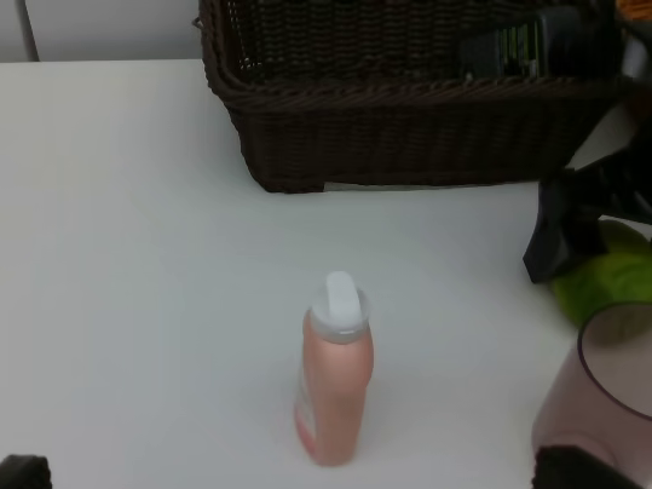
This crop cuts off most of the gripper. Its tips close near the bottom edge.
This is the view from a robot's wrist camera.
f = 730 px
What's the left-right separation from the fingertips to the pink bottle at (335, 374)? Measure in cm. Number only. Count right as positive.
2.8
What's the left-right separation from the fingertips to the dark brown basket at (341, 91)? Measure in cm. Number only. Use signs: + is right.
4.2
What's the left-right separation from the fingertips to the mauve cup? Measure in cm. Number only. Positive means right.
14.5
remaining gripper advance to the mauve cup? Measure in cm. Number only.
18.5
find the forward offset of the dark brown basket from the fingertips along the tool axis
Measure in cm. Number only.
36.1
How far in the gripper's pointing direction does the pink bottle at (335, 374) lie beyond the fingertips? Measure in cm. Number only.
19.7
